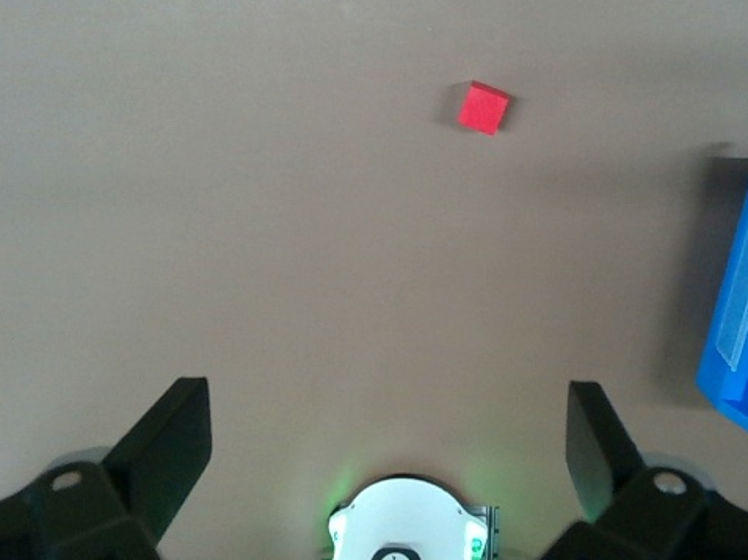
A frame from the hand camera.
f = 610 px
Before approaching the red cube located at (483, 105), the arm must first move 2.3 in right and 4.1 in up.
Depth-wise, along the approach, the red cube located at (483, 105) lies in front of the fingers by 15.1 in.
